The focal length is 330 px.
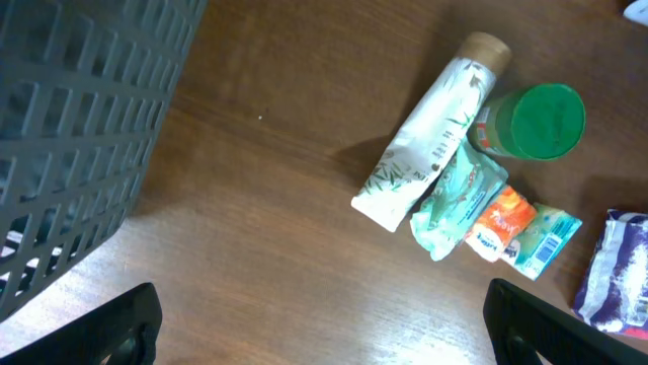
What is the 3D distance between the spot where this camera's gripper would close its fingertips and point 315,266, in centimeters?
29.3

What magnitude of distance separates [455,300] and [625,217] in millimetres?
204

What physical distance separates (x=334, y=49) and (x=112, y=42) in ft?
0.709

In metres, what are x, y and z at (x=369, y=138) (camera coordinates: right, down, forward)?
(0.048, -0.049, 0.361)

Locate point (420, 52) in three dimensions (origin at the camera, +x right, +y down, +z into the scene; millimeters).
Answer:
(102, -139, 349)

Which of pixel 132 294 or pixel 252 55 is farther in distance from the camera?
pixel 252 55

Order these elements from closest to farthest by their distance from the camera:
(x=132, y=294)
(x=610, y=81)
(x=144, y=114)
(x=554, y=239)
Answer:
(x=132, y=294) < (x=144, y=114) < (x=554, y=239) < (x=610, y=81)

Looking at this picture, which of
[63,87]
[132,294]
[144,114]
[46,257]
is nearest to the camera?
[132,294]

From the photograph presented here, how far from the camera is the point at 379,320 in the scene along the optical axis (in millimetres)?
395

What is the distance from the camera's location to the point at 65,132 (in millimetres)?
177

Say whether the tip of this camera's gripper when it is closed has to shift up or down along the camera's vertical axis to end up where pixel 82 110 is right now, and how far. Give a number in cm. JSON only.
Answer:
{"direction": "up", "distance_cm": 7.6}

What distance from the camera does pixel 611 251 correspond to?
0.350 metres

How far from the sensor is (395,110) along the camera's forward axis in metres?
0.357

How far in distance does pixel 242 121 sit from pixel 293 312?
0.229 metres

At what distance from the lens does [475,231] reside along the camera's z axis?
0.352 metres

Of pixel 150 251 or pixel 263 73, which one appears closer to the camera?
pixel 263 73

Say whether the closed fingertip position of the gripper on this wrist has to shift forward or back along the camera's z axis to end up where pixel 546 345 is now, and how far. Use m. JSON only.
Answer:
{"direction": "back", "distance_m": 0.025}

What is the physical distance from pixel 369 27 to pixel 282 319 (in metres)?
0.342

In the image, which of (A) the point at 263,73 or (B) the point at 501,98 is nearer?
(B) the point at 501,98

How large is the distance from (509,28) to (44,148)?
41.4 cm

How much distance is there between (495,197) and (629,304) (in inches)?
7.07

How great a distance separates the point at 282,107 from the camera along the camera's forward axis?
0.353 m

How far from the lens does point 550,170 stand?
373 millimetres

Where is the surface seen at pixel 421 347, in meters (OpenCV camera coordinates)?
(0.119, 0.202, 0.403)

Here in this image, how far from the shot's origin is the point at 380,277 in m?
0.386

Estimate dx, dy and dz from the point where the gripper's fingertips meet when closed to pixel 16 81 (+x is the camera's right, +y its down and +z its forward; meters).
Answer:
(-0.124, -0.075, 0.037)

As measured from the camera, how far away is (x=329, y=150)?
0.361 m
